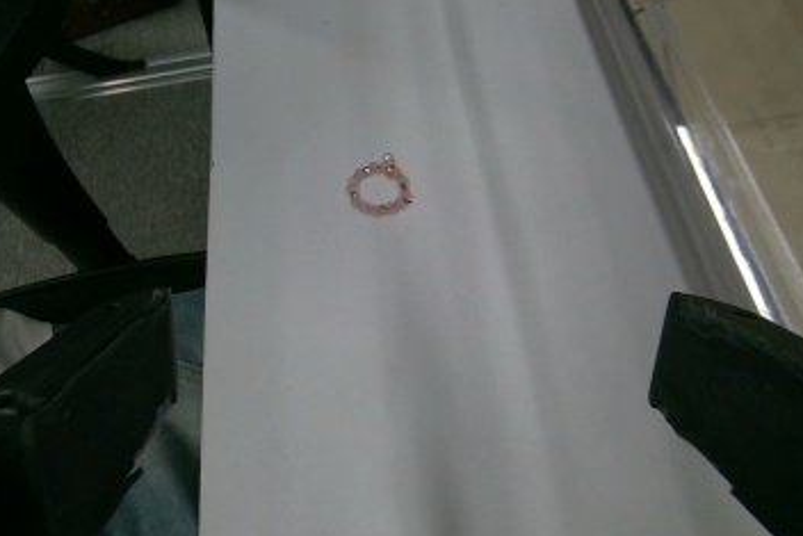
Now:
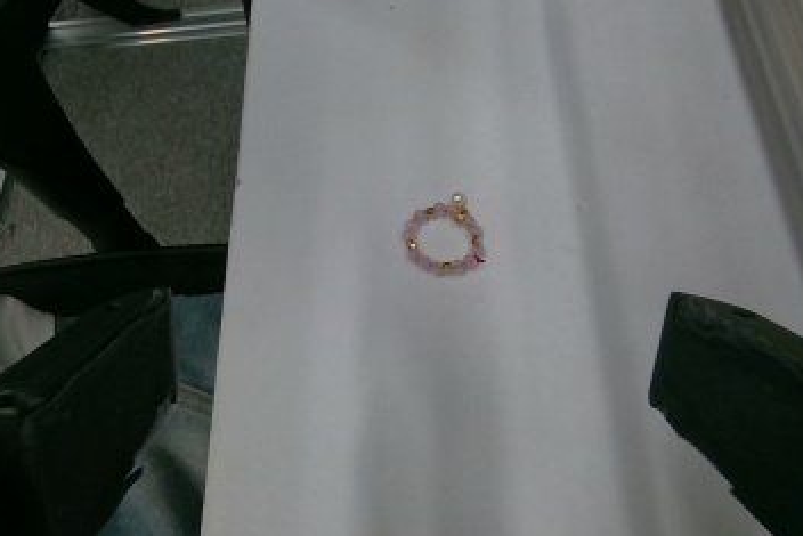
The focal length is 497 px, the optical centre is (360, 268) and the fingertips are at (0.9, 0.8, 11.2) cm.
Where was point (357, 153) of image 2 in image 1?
[306, 132]
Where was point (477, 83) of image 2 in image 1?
[397, 71]
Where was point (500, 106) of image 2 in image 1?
[416, 87]
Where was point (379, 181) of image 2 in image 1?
[325, 151]
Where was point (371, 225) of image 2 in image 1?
[321, 184]
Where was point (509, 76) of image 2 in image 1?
[422, 64]
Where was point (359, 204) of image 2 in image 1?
[310, 169]
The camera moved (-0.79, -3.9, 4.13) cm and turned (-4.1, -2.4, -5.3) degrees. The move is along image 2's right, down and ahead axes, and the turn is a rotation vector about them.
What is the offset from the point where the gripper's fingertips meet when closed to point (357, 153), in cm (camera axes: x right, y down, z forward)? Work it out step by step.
Match in image 1: (306, 132)
Lens distortion: small
Without the rotation = (306, 132) rotated by (4.1, 2.4, 5.3) degrees = (341, 90)
Parallax in y = 90 − 153 = -63 px
Pixels from centre = 90 − 268 = -178 px
Depth = (focal length × move down − pixels from centre × move ahead) ÷ parallax = (497 × (-3.9) − (-178) × 4.13) ÷ (-63) = (-1938.3 − (-735.14)) ÷ (-63) = -1203.16 ÷ (-63) = 19.1 cm
Right of the camera = (x − centre x) × depth ÷ focal length = (357 − 360) × 19.1 ÷ 497 = -0.1 cm
Down from the camera = (y − centre y) × depth ÷ focal length = (153 − 268) × 19.1 ÷ 497 = -4.4 cm
From the fingertips = (right, down, depth) − fingertips = (-0.1, -4.4, 19.1) − (0.9, 0.8, 11.2) = (-1.0, -5.2, 7.9) cm
If I closed now, would that point be between the fingertips? no
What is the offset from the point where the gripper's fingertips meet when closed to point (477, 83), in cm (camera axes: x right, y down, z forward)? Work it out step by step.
Match in image 1: (397, 71)
Lens distortion: small
Without the rotation = (397, 71) rotated by (4.1, 2.4, 5.3) degrees = (440, 33)
Parallax in y = 33 − 83 = -50 px
Pixels from centre = 33 − 268 = -235 px
Depth = (focal length × move down − pixels from centre × move ahead) ÷ parallax = (497 × (-3.9) − (-235) × 4.13) ÷ (-50) = (-1938.3 − (-970.55)) ÷ (-50) = -967.75 ÷ (-50) = 19.4 cm
Right of the camera = (x − centre x) × depth ÷ focal length = (477 − 360) × 19.4 ÷ 497 = 4.6 cm
Down from the camera = (y − centre y) × depth ÷ focal length = (83 − 268) × 19.4 ÷ 497 = -7.2 cm
From the fingertips = (right, down, depth) − fingertips = (4.6, -7.2, 19.4) − (0.9, 0.8, 11.2) = (3.7, -8.0, 8.2) cm
If I closed now, would that point be between the fingertips? no
